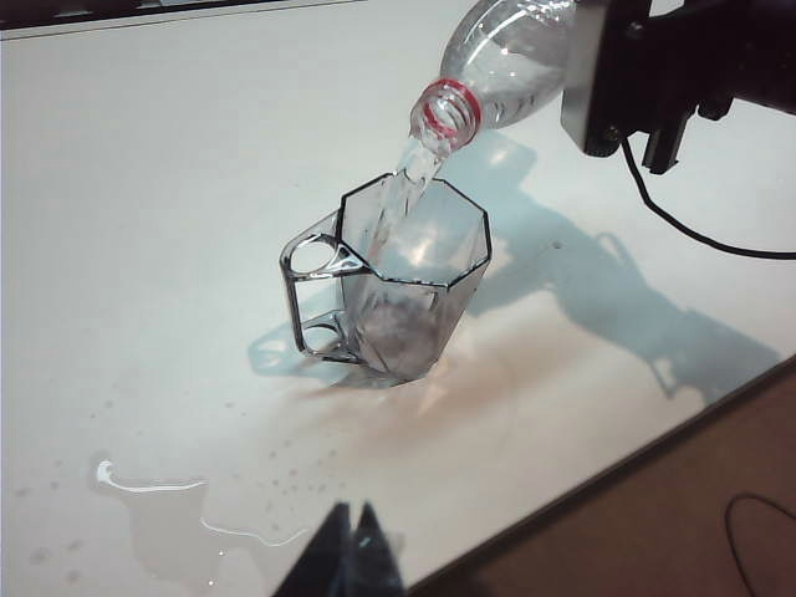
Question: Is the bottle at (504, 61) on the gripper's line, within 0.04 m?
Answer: Nope.

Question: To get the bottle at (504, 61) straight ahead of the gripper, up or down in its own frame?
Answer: Up.

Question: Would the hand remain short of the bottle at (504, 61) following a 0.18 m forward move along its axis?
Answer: Yep.

